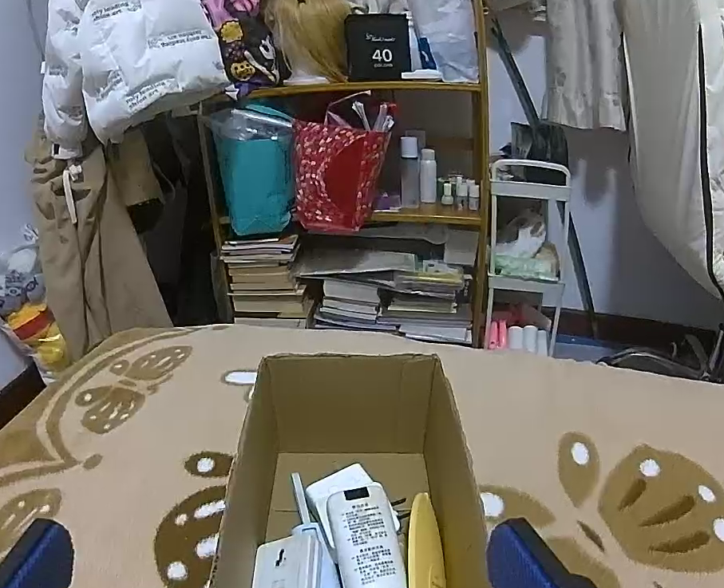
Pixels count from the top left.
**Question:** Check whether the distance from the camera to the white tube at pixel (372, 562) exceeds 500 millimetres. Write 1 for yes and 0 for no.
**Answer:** 0

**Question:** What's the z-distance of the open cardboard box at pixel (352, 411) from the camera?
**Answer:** 417 millimetres

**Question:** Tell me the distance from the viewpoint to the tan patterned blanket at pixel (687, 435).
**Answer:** 461 millimetres

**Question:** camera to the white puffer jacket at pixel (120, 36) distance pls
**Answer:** 775 millimetres

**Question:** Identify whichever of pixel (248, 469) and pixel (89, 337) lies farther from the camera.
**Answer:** pixel (89, 337)

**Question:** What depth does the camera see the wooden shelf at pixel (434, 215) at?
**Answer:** 1215 millimetres

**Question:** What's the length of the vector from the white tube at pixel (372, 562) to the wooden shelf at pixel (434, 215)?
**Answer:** 1023 millimetres

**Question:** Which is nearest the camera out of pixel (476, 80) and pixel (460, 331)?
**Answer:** pixel (476, 80)

